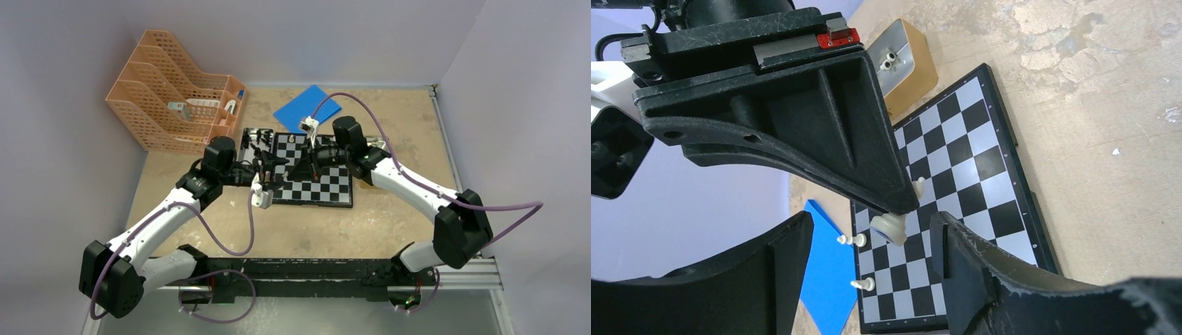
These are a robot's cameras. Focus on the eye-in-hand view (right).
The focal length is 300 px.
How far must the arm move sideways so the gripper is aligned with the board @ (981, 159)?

Right by 11.0 cm

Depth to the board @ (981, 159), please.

Approximately 33.6 cm

